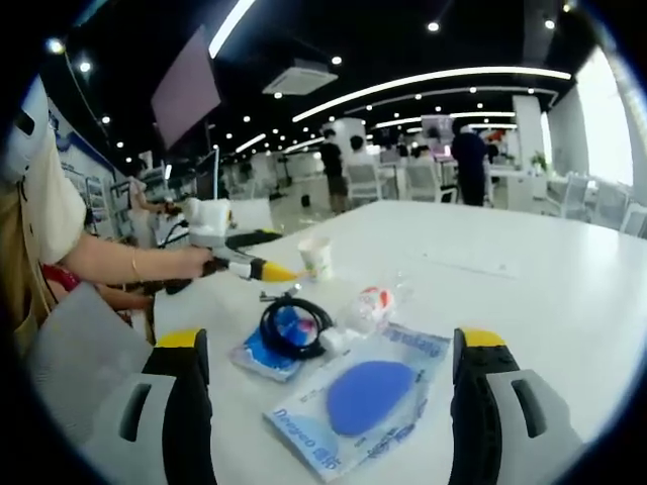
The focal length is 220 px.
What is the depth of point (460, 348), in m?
0.08
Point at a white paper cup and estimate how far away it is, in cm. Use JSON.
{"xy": [317, 250], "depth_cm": 42.7}
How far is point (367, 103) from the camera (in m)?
4.74
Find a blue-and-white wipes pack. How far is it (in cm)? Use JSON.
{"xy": [301, 418], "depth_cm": 16.5}
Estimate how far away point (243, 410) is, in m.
0.18
